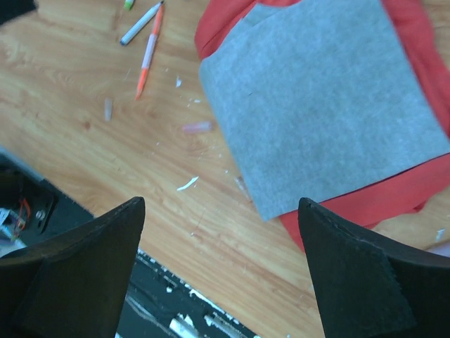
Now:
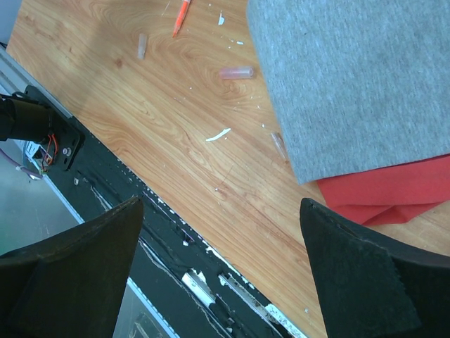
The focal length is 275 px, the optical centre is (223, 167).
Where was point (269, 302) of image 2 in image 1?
[254, 334]
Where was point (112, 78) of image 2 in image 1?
[82, 139]
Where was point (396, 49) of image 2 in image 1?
[322, 103]
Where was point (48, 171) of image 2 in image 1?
[21, 236]
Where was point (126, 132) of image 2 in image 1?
[99, 189]
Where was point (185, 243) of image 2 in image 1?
[168, 290]
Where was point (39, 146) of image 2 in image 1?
[10, 211]
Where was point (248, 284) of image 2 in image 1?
[233, 320]
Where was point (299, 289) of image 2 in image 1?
[279, 316]
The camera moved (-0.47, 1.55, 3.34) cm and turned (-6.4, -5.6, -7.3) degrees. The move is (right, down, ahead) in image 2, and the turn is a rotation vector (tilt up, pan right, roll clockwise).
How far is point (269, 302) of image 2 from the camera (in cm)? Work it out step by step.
In image 1: (254, 334)
Lens distortion: small
Without the rotation = (254, 334) rotated by (6.4, 5.6, 7.3) degrees = (260, 300)
Shift in x = 260 - 269 = -9 px, too small to triangulate
Depth by eye: about 27.9 cm
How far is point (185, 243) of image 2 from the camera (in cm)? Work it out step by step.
In image 1: (168, 290)
Lens distortion: small
Without the rotation = (168, 290) rotated by (6.4, 5.6, 7.3) degrees = (185, 247)
Shift in y = 247 - 243 = 4 px, too small to triangulate
Depth by eye: about 33.2 cm
